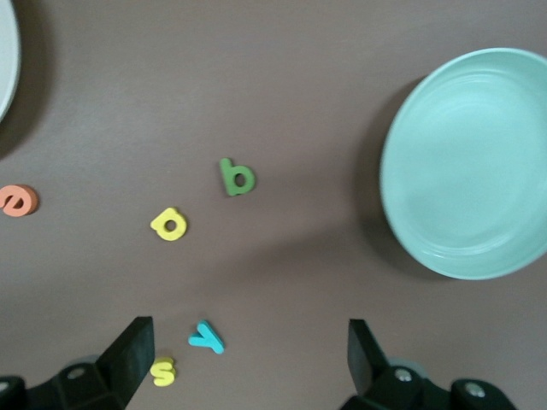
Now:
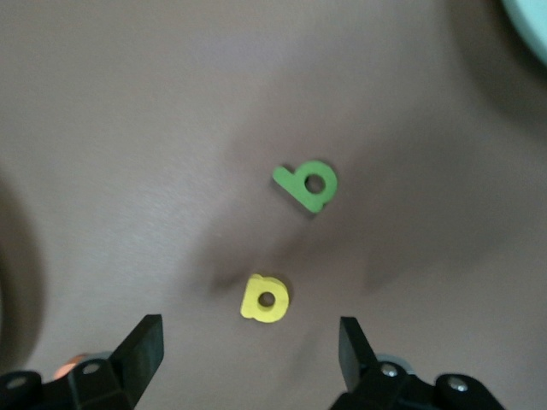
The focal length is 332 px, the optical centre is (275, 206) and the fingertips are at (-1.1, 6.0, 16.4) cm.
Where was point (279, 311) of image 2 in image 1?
[174, 236]
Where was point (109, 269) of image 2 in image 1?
[85, 146]
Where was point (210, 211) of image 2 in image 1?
[172, 155]
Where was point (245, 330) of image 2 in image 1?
[146, 235]
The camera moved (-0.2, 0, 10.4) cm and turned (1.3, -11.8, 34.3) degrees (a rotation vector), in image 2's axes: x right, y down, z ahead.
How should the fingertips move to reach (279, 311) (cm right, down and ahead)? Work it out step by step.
Match in image 1: (174, 236)
Lens distortion: small
With the camera's turn undone = (174, 236) rotated by (-1.3, 11.8, -34.3) degrees = (276, 273)
Shift in y = 273 − 311 = -38 px
Pixels from centre = 273 − 206 = 67 px
Depth = (focal length × move down − pixels from centre × move ahead) ÷ shift = (332 × 0 − 67 × 10.4) ÷ (-38) = (0 − 696.8) ÷ (-38) = -696.8 ÷ (-38) = 18.3 cm
Right of the camera = (x − centre x) × depth ÷ focal length = (279 − 275) × 18.3 ÷ 332 = 0.2 cm
Down from the camera = (y − centre y) × depth ÷ focal length = (311 − 206) × 18.3 ÷ 332 = 5.8 cm
Offset = (right, down, depth) − fingertips = (0.2, 5.8, 18.3) − (-1.1, 6.0, 16.4) = (1.3, -0.2, 1.9) cm
Between the fingers? no
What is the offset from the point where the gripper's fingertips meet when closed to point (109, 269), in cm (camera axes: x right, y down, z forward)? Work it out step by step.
Match in image 1: (85, 146)
Lens distortion: small
With the camera's turn undone = (85, 146) rotated by (-1.3, 11.8, -34.3) degrees = (165, 246)
Shift in x = 165 − 109 = 56 px
Pixels from centre = 165 − 275 = -110 px
Depth = (focal length × move right − pixels from centre × move ahead) ÷ shift = (332 × (-0.2) − (-110) × 10.4) ÷ 56 = (-66.4 − (-1144)) ÷ 56 = 1077.6 ÷ 56 = 19.2 cm
Right of the camera = (x − centre x) × depth ÷ focal length = (109 − 275) × 19.2 ÷ 332 = -9.6 cm
Down from the camera = (y − centre y) × depth ÷ focal length = (269 − 206) × 19.2 ÷ 332 = 3.6 cm
Offset = (right, down, depth) − fingertips = (-9.6, 3.6, 19.2) − (-1.1, 6.0, 16.4) = (-8.5, -2.4, 2.8) cm
Between the fingers? no
